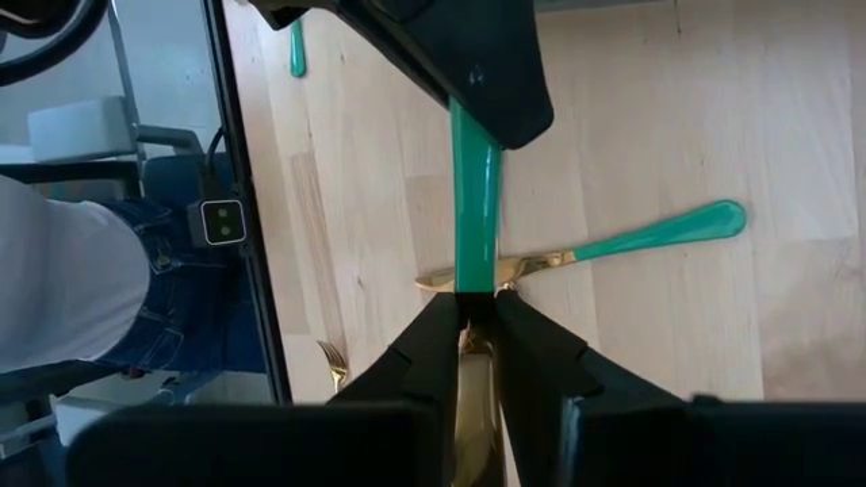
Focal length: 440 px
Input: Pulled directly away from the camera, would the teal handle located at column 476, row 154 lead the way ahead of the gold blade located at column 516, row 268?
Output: no
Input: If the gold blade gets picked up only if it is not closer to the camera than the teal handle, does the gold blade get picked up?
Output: yes
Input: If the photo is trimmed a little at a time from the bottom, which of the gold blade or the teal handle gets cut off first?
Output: the gold blade
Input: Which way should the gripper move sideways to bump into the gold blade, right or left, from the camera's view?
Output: right
